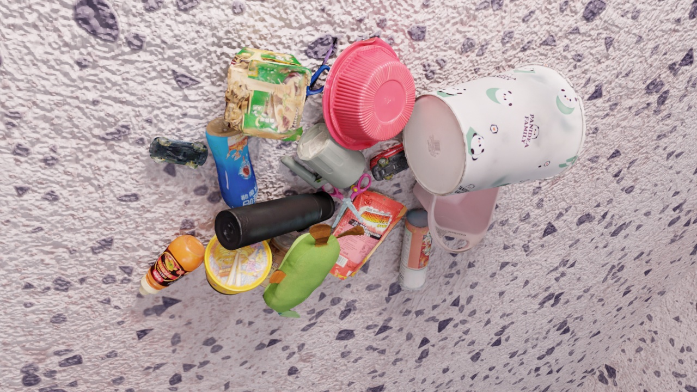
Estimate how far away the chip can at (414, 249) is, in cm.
119.8
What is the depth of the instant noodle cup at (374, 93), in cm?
84.6
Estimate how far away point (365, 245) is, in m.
1.052
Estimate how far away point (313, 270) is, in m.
0.923
